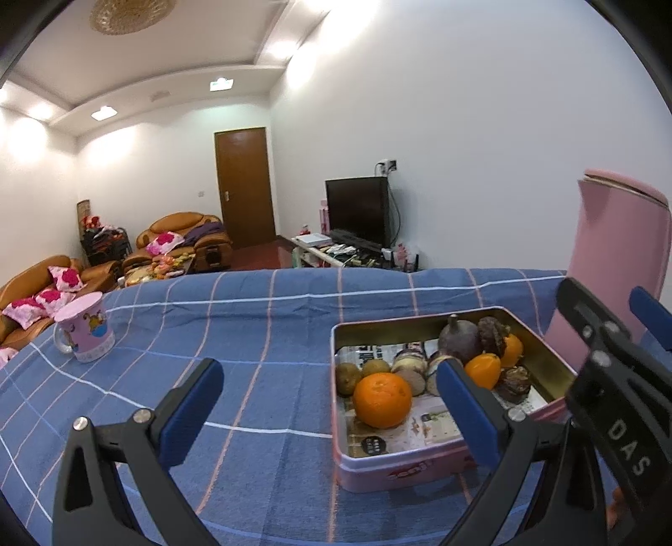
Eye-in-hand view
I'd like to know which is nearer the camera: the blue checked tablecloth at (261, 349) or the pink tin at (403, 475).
The nearer one is the pink tin.

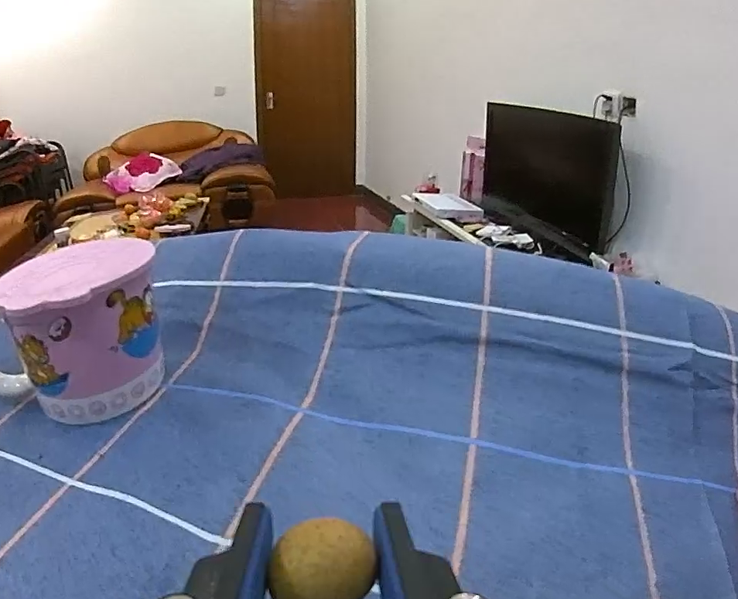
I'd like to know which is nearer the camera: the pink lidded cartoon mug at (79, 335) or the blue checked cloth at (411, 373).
The nearer one is the pink lidded cartoon mug.

